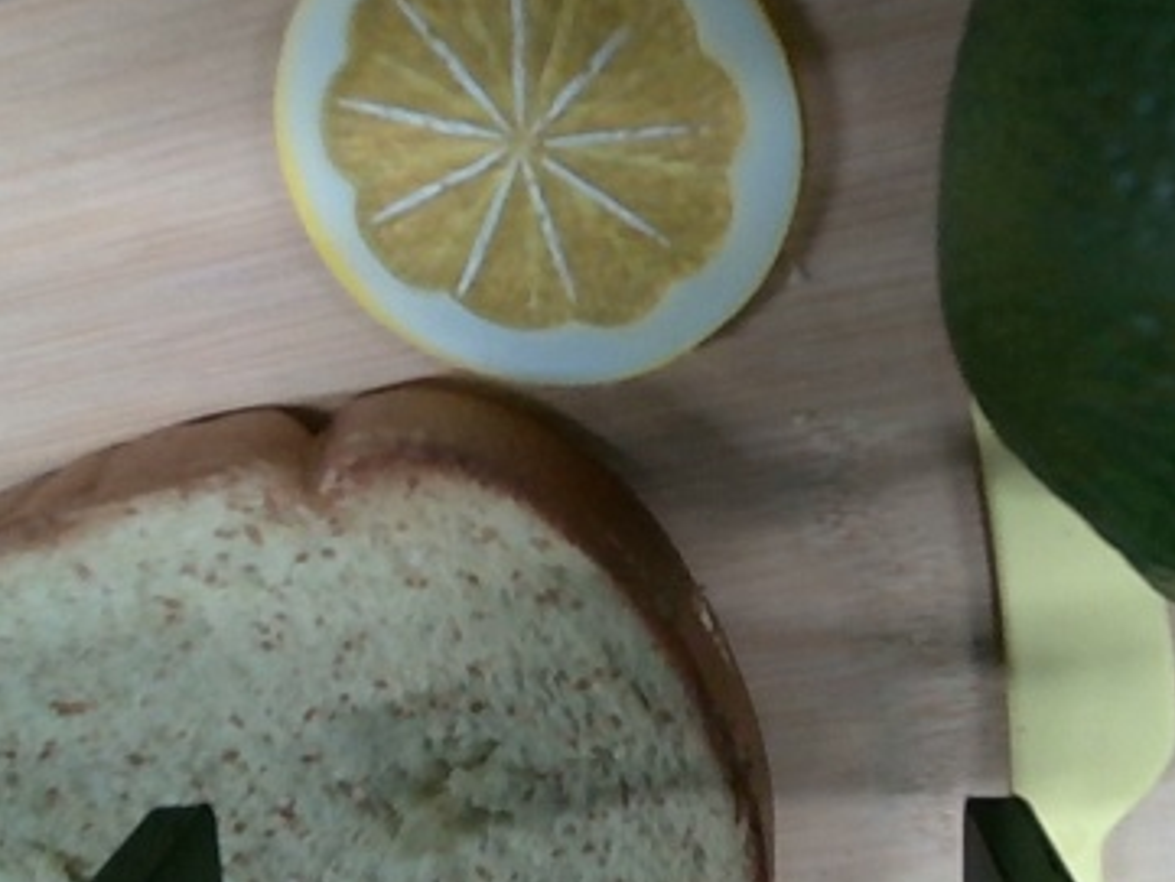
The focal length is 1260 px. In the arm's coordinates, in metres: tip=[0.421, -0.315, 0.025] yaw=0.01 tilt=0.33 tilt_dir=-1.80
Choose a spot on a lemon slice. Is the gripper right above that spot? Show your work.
Lemon slice: at (535, 112)
Spot straight below the gripper: (594, 817)
Offset right in the image ≈ -0.004 m
Offset up in the image ≈ 0.090 m
Image right, in the arm's axes = (cos(yaw), sin(yaw)) = (cos(0.01), sin(0.01)) = (1.000, 0.010)
Image up, in the arm's axes = (-sin(yaw), cos(yaw)) = (-0.010, 1.000)
Move = offset right × image right + offset up × image up = -0.004 × (1.000, 0.010) + 0.090 × (-0.010, 1.000) = (-0.005, 0.090) m
Goal = tip + move = (0.421, -0.315) + (-0.005, 0.090) = (0.416, -0.225) m
Distance to move = √((-0.005)² + 0.090²) = 0.090 m
Lined up (within 0.02 m)? 0.090 ≥ 0.02, so no
